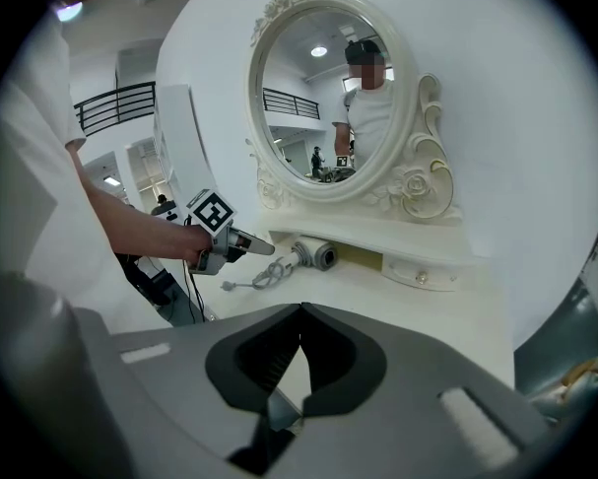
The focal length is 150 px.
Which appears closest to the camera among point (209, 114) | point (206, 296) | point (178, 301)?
point (206, 296)

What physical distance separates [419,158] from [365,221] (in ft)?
0.654

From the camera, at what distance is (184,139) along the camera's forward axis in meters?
0.793

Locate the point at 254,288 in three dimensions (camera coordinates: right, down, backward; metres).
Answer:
(-0.111, 0.122, -0.357)

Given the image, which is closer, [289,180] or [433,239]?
[433,239]

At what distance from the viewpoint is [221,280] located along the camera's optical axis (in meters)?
0.448

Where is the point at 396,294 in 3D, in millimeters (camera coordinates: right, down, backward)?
(200, 115, -265)

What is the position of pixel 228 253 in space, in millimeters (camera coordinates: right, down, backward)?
(-149, 31, -298)

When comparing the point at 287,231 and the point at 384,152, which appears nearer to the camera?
the point at 384,152

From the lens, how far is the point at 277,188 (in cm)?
55.4

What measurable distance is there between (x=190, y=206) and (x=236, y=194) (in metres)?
0.695

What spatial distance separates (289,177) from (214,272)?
375 mm

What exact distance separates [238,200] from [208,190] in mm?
692

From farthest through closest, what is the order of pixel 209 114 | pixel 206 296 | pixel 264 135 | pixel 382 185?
1. pixel 209 114
2. pixel 264 135
3. pixel 206 296
4. pixel 382 185

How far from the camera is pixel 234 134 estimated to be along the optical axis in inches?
23.86

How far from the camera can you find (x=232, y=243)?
0.949 ft

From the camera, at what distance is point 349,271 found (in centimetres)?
36.1

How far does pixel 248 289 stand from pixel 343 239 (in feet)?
0.919

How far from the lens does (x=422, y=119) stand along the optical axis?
18.9 cm

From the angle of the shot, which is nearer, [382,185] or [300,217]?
[382,185]

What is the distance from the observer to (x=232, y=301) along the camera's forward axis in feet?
1.174

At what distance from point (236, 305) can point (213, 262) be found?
136 millimetres

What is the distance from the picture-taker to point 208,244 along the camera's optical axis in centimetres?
26.0
